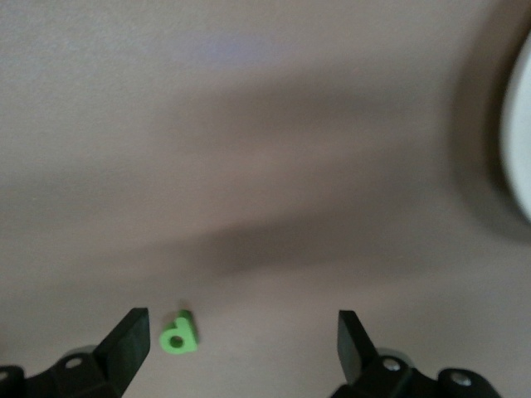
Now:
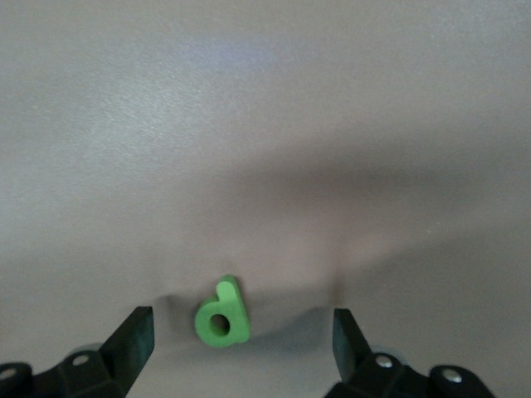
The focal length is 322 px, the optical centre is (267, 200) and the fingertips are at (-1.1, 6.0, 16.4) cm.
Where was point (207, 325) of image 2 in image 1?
[168, 342]
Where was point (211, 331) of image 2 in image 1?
[171, 345]
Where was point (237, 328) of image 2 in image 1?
[189, 343]
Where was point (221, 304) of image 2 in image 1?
[178, 330]
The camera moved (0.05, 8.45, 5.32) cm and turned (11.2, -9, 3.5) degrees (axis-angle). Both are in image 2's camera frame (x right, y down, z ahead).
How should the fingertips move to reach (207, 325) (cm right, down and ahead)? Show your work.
In image 1: (168, 342)
Lens distortion: small
With the camera's turn undone = (168, 342) rotated by (-11.2, 9, -3.5) degrees = (225, 423)
Parallax in y = 423 - 325 = 98 px
Pixels from centre = 423 - 200 = 223 px
Depth = (focal length * move down - pixels from centre * move ahead) / parallax = (322 * 8.45 - 223 * 5.32) / 98 = (2720.9 - 1186.36) / 98 = 1534.54 / 98 = 15.7 cm
Right of the camera = (x - centre x) * depth / focal length = (207 - 267) * 15.7 / 322 = -2.9 cm
Down from the camera = (y - centre y) * depth / focal length = (325 - 200) * 15.7 / 322 = 6.1 cm
From the fingertips = (right, down, depth) - fingertips = (-2.9, 6.1, 15.7) - (-1.1, 6.0, 16.4) = (-1.8, 0.1, -0.7) cm
Is that point where the fingertips would close? yes
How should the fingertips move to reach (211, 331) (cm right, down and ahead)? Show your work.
In image 1: (171, 345)
Lens distortion: small
With the camera's turn undone = (171, 345) rotated by (-11.2, 9, -3.5) degrees = (228, 427)
Parallax in y = 427 - 331 = 96 px
Pixels from centre = 427 - 200 = 227 px
Depth = (focal length * move down - pixels from centre * move ahead) / parallax = (322 * 8.45 - 227 * 5.32) / 96 = (2720.9 - 1207.64) / 96 = 1513.26 / 96 = 15.8 cm
Right of the camera = (x - centre x) * depth / focal length = (211 - 267) * 15.8 / 322 = -2.7 cm
Down from the camera = (y - centre y) * depth / focal length = (331 - 200) * 15.8 / 322 = 6.4 cm
From the fingertips = (right, down, depth) - fingertips = (-2.7, 6.4, 15.8) - (-1.1, 6.0, 16.4) = (-1.6, 0.4, -0.6) cm
Is that point where the fingertips would close? yes
